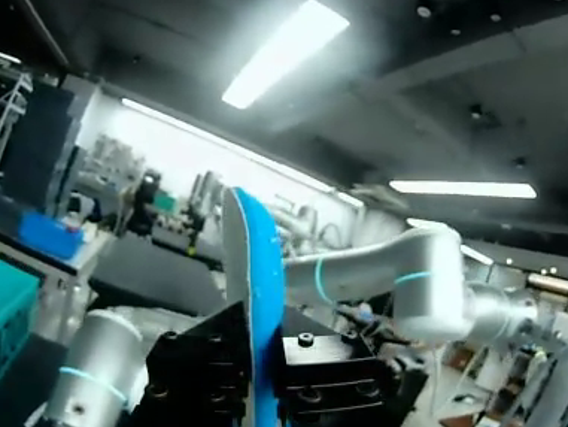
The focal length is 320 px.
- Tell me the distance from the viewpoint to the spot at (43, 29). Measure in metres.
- Estimated at 2.82 metres.
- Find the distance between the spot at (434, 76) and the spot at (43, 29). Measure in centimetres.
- Around 477 centimetres.
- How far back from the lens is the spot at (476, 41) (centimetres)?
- I'd estimate 157 centimetres.
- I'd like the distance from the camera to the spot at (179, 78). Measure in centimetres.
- It's 410 centimetres away.
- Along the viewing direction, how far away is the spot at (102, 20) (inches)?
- I'd estimate 120 inches.
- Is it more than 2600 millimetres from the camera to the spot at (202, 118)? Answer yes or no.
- Yes.
